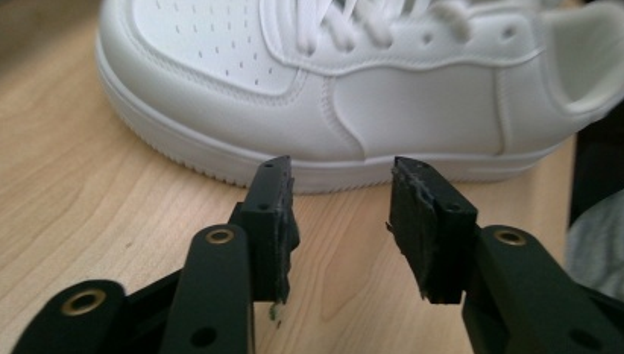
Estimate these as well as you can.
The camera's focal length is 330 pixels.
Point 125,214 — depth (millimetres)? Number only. 153
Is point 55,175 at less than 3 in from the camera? no
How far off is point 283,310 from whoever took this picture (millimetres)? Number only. 154
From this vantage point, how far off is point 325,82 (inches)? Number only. 5.0
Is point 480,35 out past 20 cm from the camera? no
